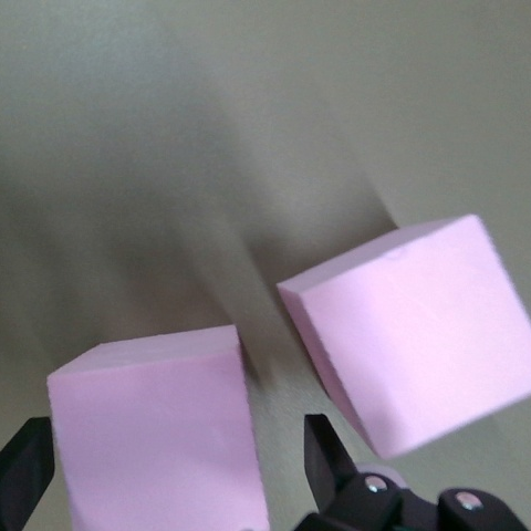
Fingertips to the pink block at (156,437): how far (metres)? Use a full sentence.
From the fingertips, the distance to the pink block at (156,437) comes to 0.028m.
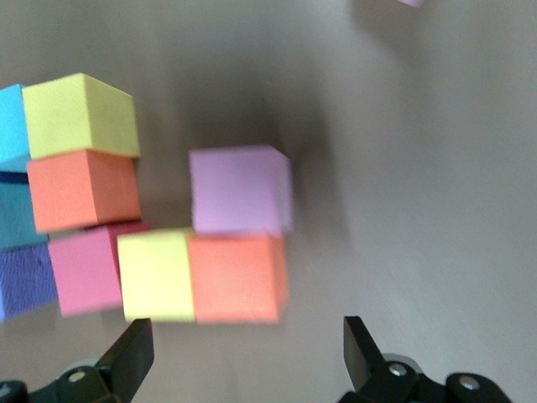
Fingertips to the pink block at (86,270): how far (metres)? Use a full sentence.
From the fingertips, the distance to the pink block at (86,270) comes to 0.161m.
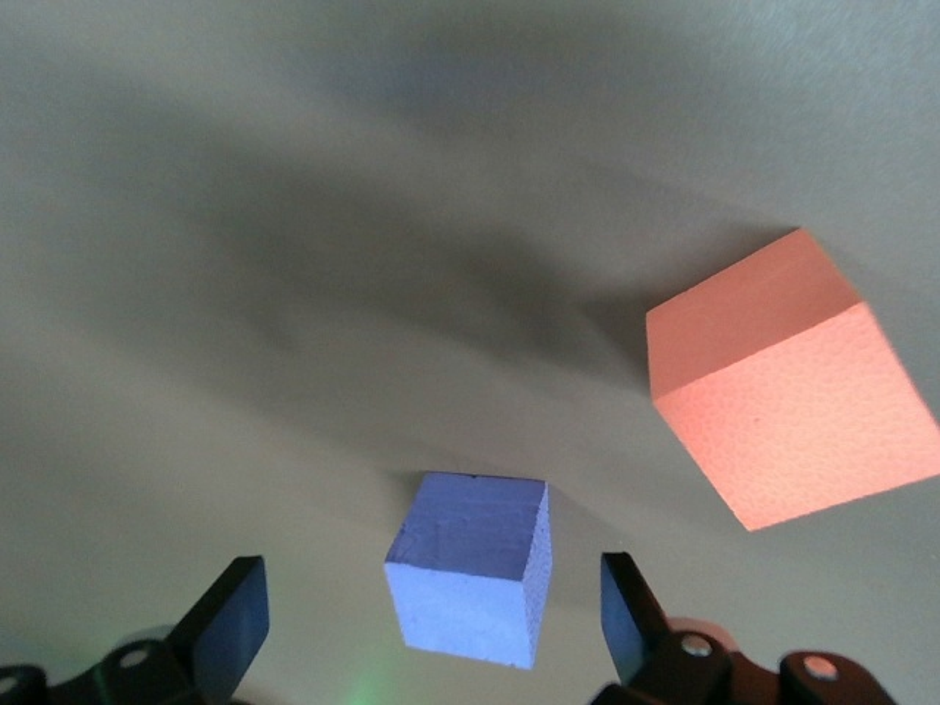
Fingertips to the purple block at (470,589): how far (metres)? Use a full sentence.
From the fingertips, the distance to the purple block at (470,589) comes to 0.084m.
